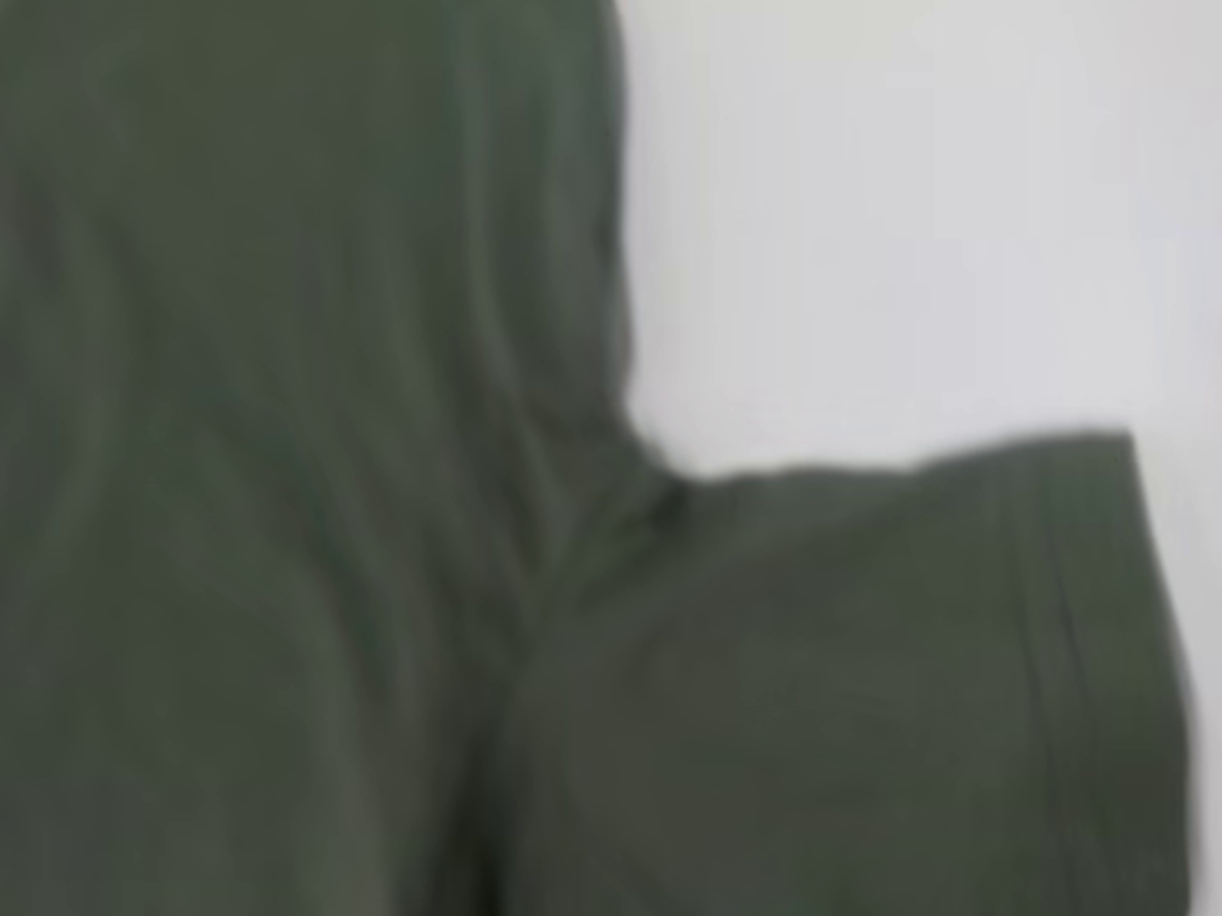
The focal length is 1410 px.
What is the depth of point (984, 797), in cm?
22.4
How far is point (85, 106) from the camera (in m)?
0.383
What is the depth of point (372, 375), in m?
0.307
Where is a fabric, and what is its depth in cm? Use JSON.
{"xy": [318, 704], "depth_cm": 28.0}
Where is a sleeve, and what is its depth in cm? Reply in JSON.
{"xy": [849, 790], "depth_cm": 23.3}
